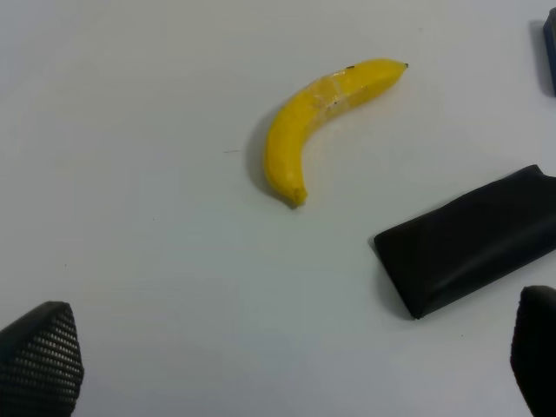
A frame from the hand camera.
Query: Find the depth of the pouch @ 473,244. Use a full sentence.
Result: From the lens, the pouch @ 473,244 is about 37.6cm away.
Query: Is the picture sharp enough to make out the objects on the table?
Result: Yes, the objects are reasonably clear, though the image is a little soft.
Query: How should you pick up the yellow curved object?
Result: Grip gently around its middle.
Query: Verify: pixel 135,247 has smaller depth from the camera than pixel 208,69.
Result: Yes
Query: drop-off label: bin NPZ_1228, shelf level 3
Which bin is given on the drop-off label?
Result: The label gives bin NPZ_1228.
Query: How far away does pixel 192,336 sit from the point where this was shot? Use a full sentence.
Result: The range from the camera to pixel 192,336 is 36.2cm.
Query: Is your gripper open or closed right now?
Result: Your gripper is open, with its two fingers far apart at the sides of the view.
